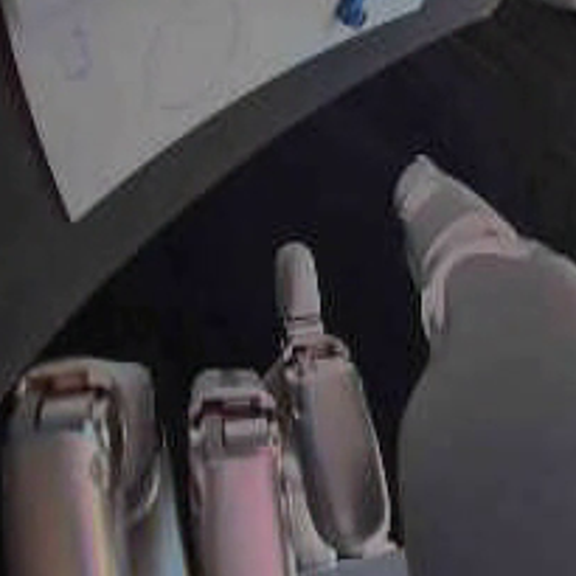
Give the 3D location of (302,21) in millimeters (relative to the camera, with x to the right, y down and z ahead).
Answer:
(2, -157, 259)

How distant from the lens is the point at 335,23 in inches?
11.59

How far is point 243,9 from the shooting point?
0.209 meters

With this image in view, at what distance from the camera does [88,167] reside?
199 millimetres

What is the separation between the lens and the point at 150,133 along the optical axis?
0.223 m

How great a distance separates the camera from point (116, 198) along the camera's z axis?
0.817 feet

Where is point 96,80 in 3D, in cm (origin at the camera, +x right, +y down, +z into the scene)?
(-9.4, -7.8, 16.6)

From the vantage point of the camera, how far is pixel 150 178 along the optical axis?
0.872 ft

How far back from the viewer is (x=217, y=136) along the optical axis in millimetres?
301

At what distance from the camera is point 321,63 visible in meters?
0.343

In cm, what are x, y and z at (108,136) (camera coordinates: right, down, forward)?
(-10.0, -6.6, 19.7)

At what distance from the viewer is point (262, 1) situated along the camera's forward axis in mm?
216
